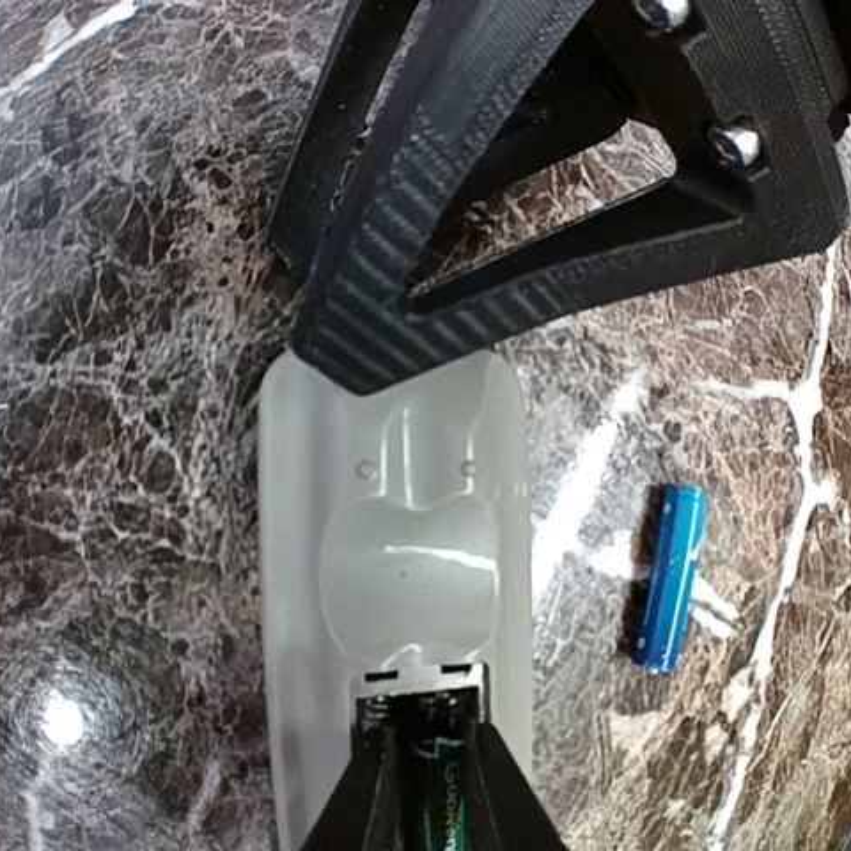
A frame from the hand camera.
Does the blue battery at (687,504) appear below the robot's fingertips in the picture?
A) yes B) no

B

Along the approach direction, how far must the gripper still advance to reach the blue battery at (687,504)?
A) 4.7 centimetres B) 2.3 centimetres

A

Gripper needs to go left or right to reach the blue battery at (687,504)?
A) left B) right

B

